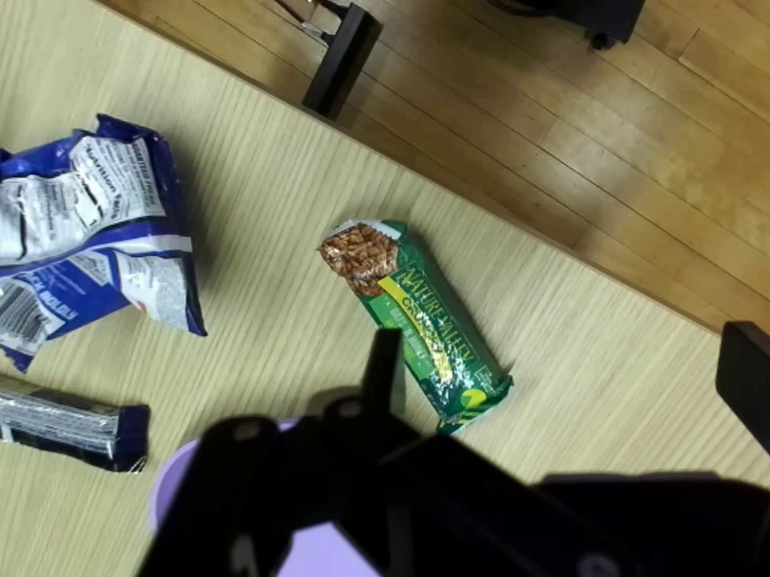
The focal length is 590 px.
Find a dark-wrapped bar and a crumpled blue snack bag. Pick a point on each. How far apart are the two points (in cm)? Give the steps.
Dark-wrapped bar: pixel (46, 413), depth ≈ 35.8 cm
Crumpled blue snack bag: pixel (62, 232), depth ≈ 30.5 cm
Gap in the image plane ≈ 11.6 cm
Depth gap = 35.8 − 30.5 = 5.3 cm
Distance = √(gap in the image plane² + depth gap²) = √(11.6² + 5.3²) = 12.8 cm
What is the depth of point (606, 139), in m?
0.999
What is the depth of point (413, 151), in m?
1.035
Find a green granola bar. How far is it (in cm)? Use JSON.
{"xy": [427, 325], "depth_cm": 31.5}
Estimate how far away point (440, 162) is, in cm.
103.5
